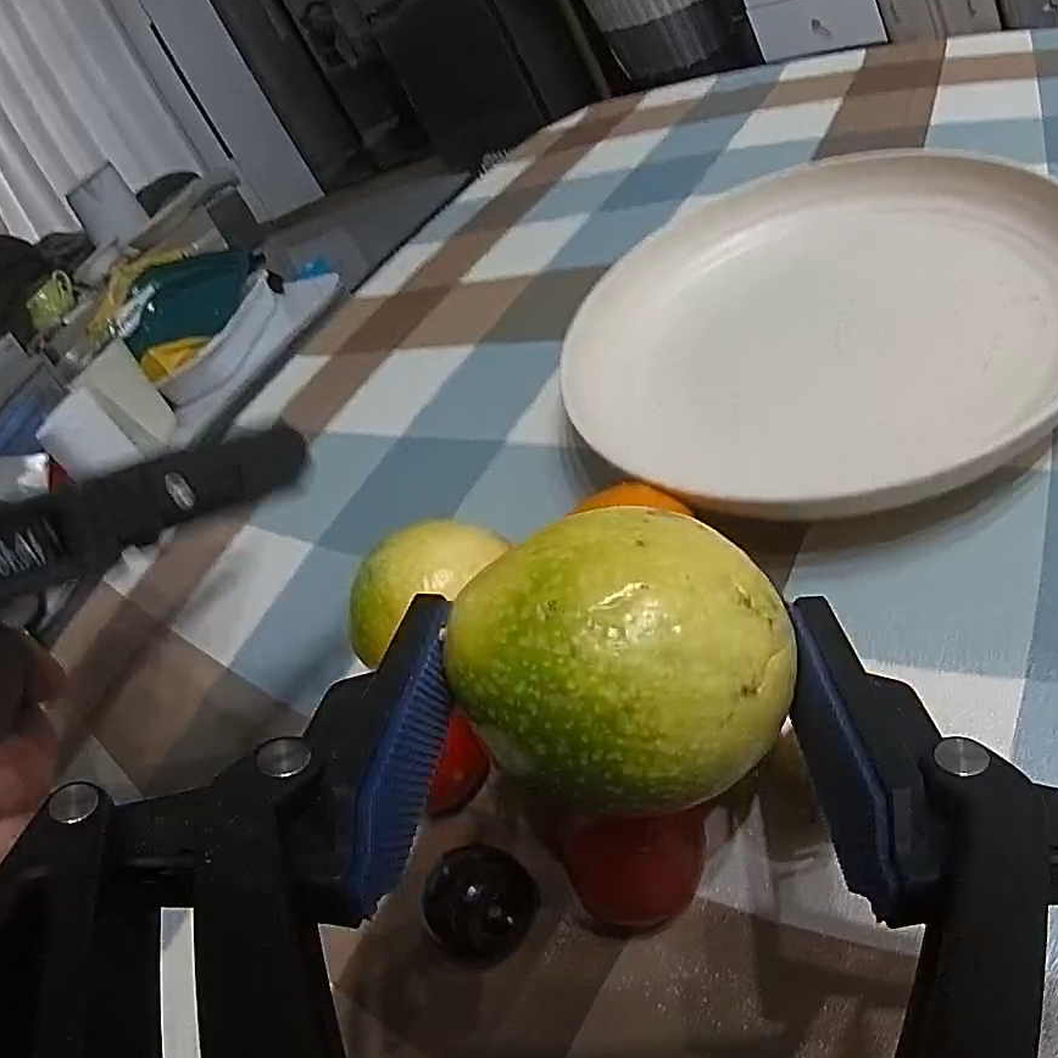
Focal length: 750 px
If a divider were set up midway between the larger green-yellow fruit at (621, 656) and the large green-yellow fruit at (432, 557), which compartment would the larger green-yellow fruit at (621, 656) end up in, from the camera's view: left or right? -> right
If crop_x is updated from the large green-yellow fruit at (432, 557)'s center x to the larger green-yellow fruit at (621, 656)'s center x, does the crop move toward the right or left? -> right
